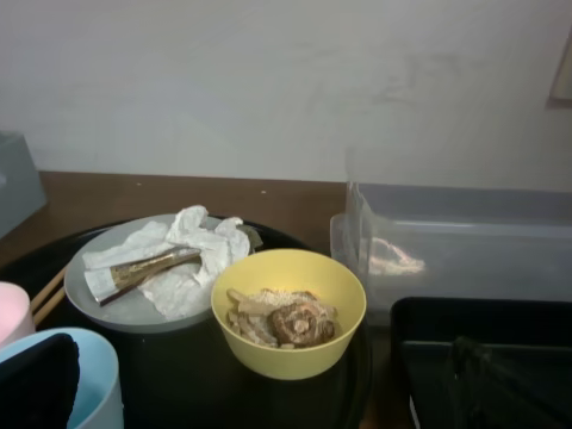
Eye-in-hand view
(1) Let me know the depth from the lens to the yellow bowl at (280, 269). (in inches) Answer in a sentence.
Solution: From where the picture was taken, the yellow bowl is about 13.8 in away.
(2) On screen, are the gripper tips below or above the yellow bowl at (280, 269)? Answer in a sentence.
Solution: The gripper tips appear below the yellow bowl at (280, 269) in the shot.
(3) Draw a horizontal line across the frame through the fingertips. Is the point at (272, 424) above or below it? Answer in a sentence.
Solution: In the frame, the point at (272, 424) is below the fingertips.
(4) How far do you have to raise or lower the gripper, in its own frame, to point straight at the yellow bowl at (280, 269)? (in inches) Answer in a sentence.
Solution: The gripper's vertical error to the yellow bowl at (280, 269), expressed in its own frame, is 4.8 in down.
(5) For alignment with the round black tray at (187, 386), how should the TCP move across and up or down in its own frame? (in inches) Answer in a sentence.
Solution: Aligning the claw with the round black tray at (187, 386) in the gripper's frame takes 2.1 in left and 6.3 in down.
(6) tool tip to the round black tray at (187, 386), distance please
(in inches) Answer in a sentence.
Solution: The Euclidean distance from the gripper fingertips to the round black tray is 8.4 in.
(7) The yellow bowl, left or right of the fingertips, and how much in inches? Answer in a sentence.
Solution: Relative to the jaws, the side-to-side position of the yellow bowl is 0.7 in right.
